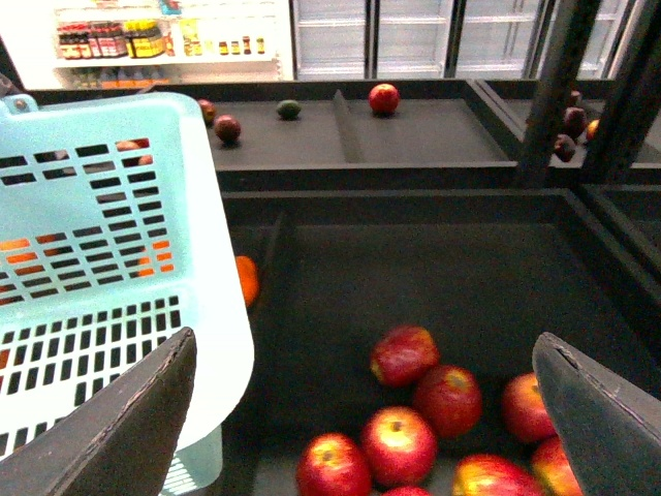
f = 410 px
The estimated depth of pixel (x=592, y=440) from the camera is 0.08 m.
The estimated depth of the basket near (x=104, y=259) from the camera is 0.39 m.
The estimated depth of the red apple near (x=382, y=98) from the camera is 1.11 m.
The estimated depth of pixel (x=479, y=475) from the camera is 0.39 m.
